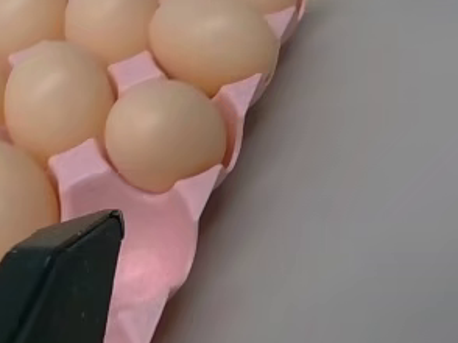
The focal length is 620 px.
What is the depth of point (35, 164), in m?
0.194
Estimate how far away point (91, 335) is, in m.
0.085
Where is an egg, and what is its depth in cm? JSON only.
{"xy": [165, 131], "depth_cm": 19.1}
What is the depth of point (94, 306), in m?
0.087
